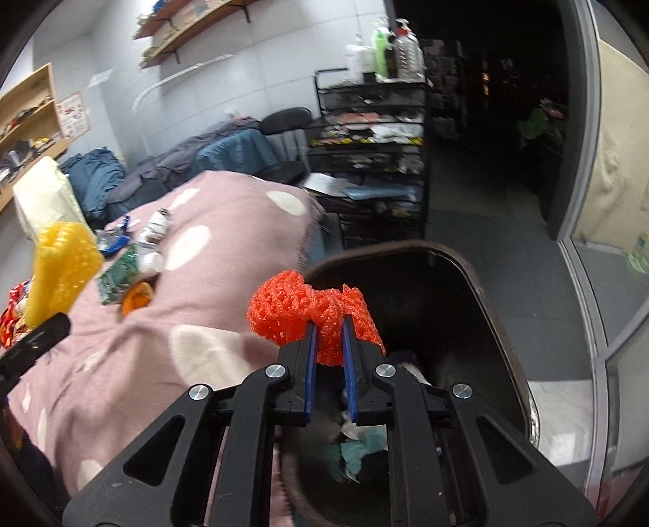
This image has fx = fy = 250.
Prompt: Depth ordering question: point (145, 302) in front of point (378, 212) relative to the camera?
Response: Yes.

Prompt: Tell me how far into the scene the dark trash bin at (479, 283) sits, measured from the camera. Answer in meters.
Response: 0.231

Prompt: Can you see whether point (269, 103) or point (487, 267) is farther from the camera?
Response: point (269, 103)

